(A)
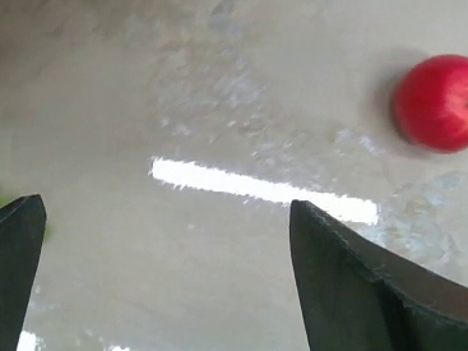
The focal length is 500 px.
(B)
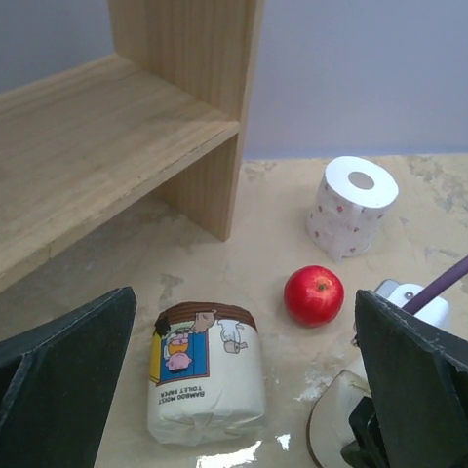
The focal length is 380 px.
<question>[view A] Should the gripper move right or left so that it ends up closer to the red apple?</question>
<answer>right</answer>
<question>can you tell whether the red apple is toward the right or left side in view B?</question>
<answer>right</answer>
